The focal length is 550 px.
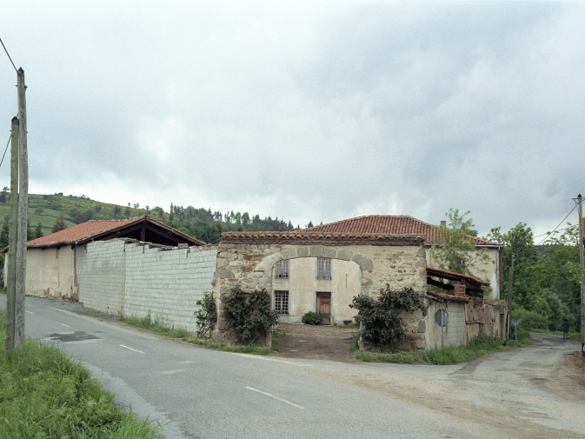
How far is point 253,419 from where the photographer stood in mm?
7919

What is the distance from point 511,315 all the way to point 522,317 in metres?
4.89

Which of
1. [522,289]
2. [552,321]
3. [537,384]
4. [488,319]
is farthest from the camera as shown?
[552,321]

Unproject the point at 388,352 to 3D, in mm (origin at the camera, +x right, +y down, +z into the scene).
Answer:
(3011, 4151, 17289)

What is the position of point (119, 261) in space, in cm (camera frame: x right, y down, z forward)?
(-816, 197, 2619)

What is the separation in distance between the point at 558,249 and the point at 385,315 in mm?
26034

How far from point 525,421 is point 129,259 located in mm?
19805

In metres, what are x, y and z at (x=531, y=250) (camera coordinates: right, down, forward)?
(25.39, 3.33, 58.81)

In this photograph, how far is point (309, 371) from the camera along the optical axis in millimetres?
13186

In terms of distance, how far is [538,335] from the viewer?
50.9 meters

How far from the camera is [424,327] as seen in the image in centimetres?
1740

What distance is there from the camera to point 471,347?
2481 centimetres

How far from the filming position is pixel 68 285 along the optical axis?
3291 cm

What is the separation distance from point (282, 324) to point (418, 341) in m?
17.2

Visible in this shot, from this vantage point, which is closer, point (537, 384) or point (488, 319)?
point (537, 384)

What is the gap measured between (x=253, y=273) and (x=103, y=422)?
10.8 meters

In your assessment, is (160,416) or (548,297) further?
(548,297)

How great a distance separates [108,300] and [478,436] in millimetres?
22694

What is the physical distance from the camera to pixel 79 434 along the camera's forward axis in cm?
651

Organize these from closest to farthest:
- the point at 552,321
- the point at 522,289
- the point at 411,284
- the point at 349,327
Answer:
the point at 411,284
the point at 349,327
the point at 522,289
the point at 552,321

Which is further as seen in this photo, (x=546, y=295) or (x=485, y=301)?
(x=546, y=295)

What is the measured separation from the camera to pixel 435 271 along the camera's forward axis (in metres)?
22.3

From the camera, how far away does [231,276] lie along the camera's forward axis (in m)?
17.9
